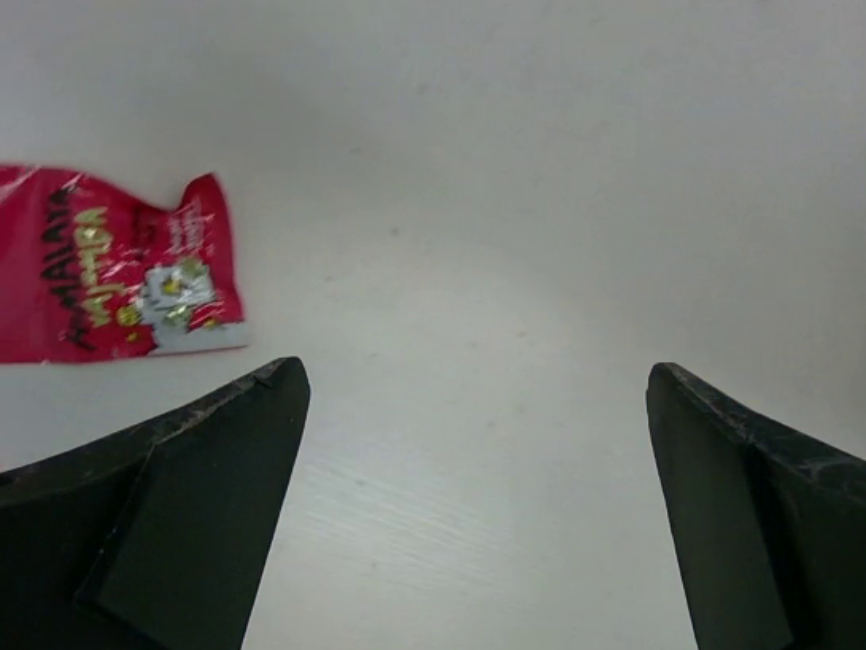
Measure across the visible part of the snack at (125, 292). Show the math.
True span ≈ 7.6 cm
Edges: (125, 191), (125, 358)
Span in the image = 358 - 191 = 167 px
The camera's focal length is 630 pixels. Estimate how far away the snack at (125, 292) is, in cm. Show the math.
Distance = focal length × true span / span in the image = 630 × 7.6 / 167 = 28.7 cm
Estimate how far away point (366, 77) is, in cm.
32.1
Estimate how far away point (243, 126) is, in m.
0.302
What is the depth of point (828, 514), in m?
0.068
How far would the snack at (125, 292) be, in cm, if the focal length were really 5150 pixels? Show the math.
Distance = focal length × true span / span in the image = 5150 × 7.6 / 167 = 234.4 cm
